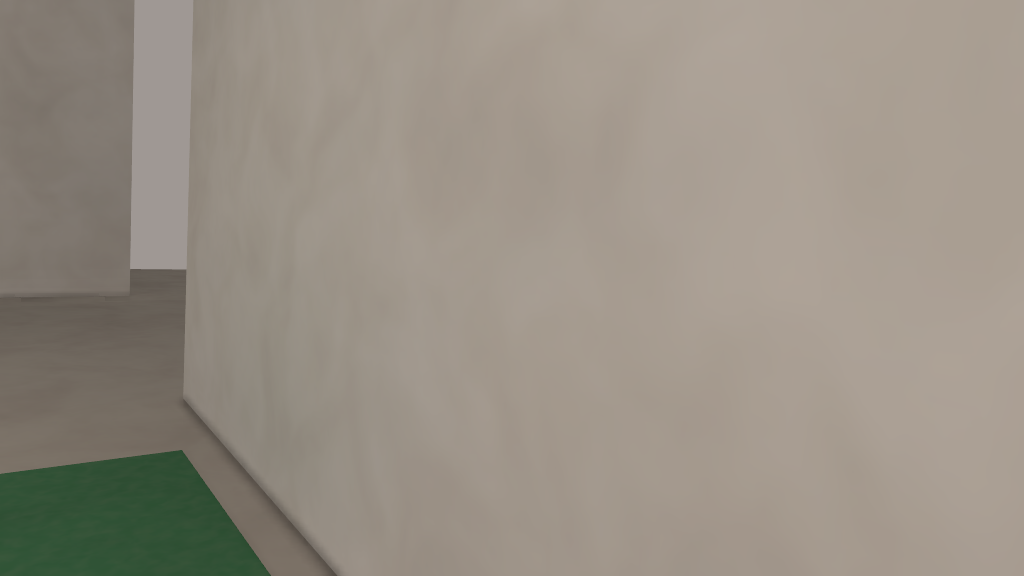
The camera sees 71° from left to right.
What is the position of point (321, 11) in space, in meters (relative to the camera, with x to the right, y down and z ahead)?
(-0.449, -0.652, 1.692)

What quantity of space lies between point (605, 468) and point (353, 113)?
986mm

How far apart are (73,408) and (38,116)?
298.0 cm

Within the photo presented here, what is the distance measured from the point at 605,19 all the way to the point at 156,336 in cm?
370.8

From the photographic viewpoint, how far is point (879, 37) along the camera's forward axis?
64.7 cm

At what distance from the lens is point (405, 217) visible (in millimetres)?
1367

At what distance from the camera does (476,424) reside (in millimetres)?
1176

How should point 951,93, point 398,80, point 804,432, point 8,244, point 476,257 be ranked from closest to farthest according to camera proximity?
point 951,93, point 804,432, point 476,257, point 398,80, point 8,244

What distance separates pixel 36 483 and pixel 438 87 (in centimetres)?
165.0

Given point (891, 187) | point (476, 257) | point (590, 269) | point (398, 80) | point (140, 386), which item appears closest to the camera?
point (891, 187)

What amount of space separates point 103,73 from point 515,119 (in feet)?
15.946

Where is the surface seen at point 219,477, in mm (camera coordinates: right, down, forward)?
(-870, 563, 2134)

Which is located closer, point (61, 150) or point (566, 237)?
point (566, 237)

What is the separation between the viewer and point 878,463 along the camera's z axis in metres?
0.650

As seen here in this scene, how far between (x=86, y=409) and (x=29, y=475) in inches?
25.68

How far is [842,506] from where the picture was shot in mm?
678

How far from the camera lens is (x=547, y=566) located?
1031 millimetres

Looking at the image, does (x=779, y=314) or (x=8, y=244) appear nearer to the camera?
(x=779, y=314)

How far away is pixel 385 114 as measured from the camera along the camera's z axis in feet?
4.694

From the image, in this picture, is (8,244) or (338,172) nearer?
(338,172)

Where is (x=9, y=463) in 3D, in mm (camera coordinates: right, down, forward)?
(-1481, 517, 2116)

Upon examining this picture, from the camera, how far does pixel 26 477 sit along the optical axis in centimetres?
201.8

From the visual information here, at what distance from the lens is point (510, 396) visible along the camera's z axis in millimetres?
1100
